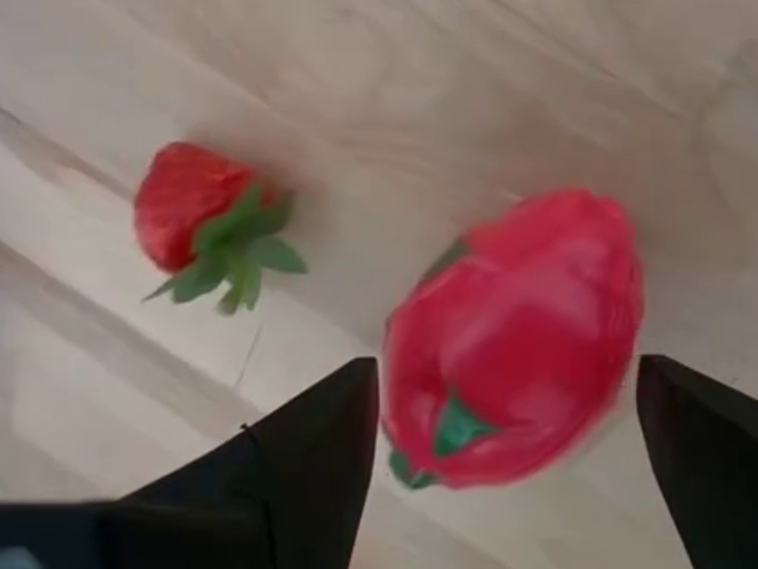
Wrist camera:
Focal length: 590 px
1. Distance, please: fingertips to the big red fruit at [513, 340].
1.2 centimetres
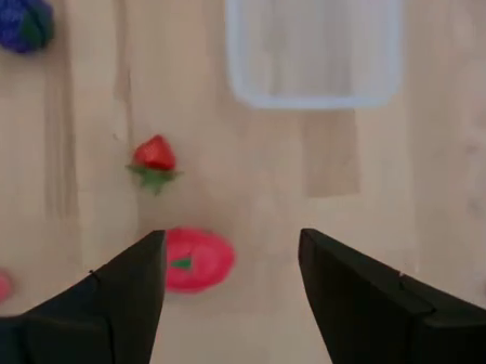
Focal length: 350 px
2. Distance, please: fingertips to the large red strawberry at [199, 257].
13.8 centimetres
